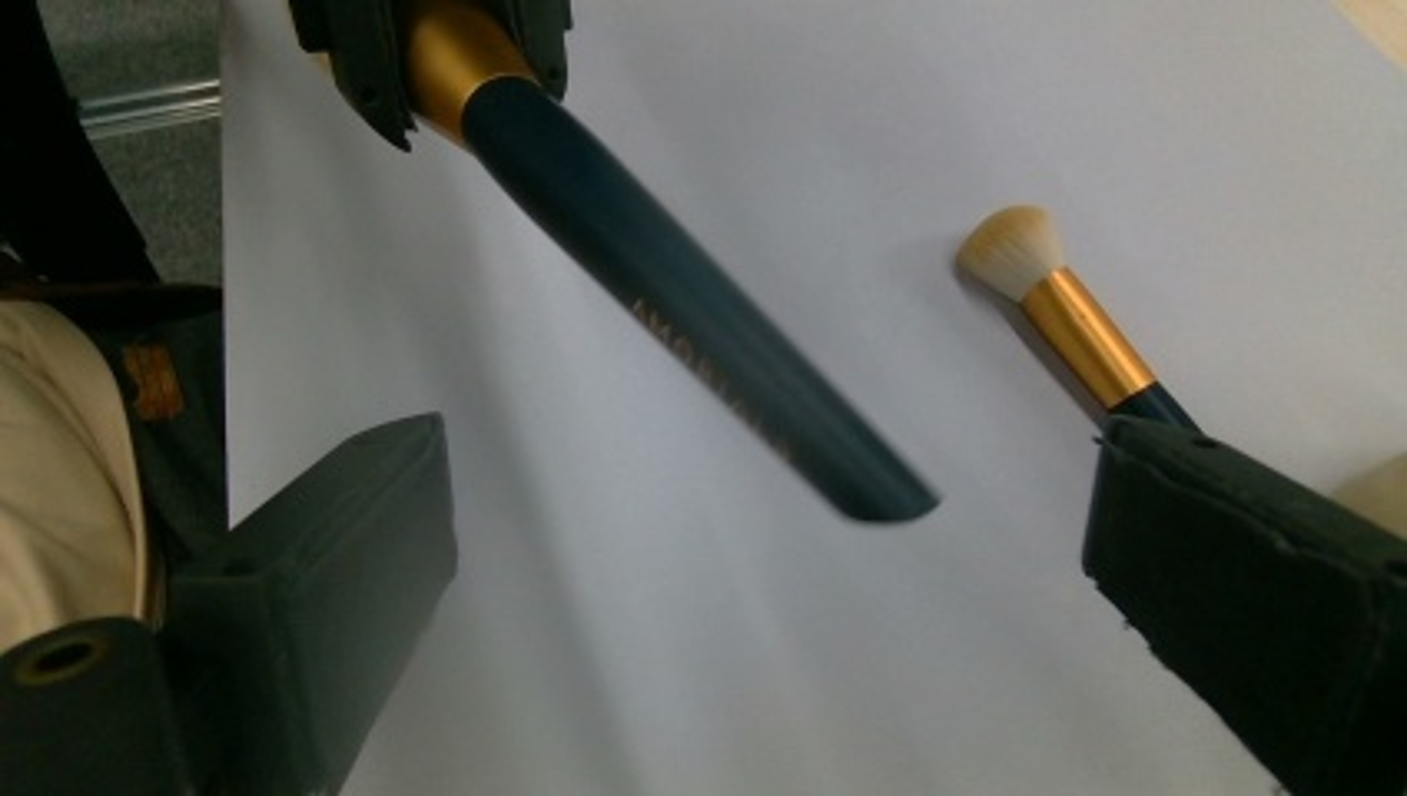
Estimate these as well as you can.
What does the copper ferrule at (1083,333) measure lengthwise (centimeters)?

approximately 4.4 cm

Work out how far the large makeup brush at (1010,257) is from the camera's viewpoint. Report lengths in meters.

approximately 0.237 m

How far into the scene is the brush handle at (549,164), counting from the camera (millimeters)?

approximately 111 mm

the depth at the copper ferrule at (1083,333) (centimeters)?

approximately 23.0 cm

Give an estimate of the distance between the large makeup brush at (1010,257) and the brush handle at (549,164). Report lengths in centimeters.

approximately 17.8 cm

